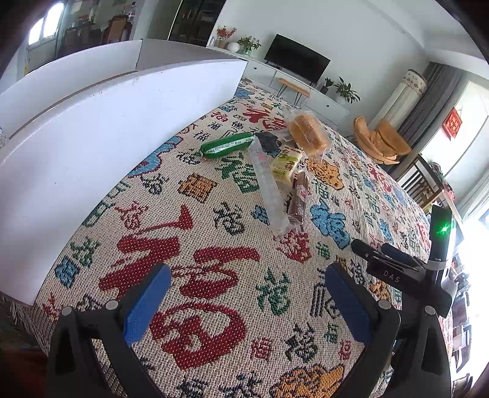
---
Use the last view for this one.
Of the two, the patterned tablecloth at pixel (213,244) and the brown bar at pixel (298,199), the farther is the brown bar.
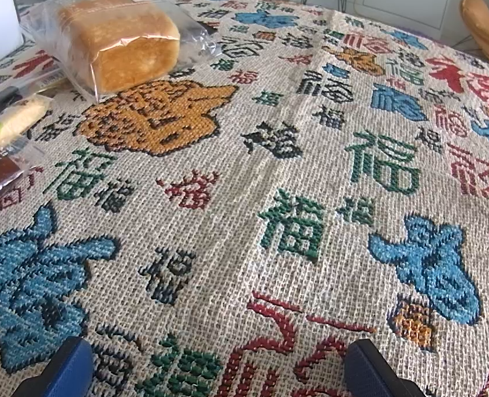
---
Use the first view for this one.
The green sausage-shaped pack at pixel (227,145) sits 236 mm from the camera.
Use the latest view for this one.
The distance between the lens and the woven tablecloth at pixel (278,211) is 161 mm.
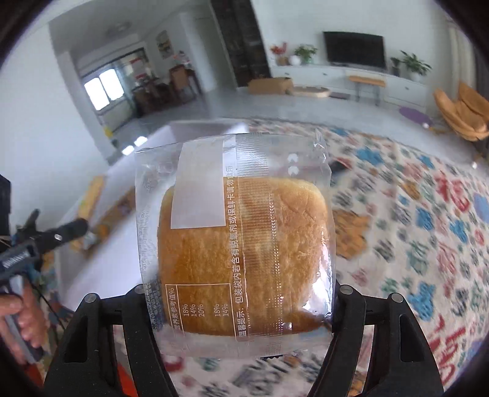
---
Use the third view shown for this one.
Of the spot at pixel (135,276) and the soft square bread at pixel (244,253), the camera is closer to the soft square bread at pixel (244,253).
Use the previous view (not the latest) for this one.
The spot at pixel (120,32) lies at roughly 207 mm from the camera.
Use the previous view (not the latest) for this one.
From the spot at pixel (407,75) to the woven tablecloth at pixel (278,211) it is 229 mm.
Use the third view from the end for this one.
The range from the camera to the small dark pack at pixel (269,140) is 301 mm.
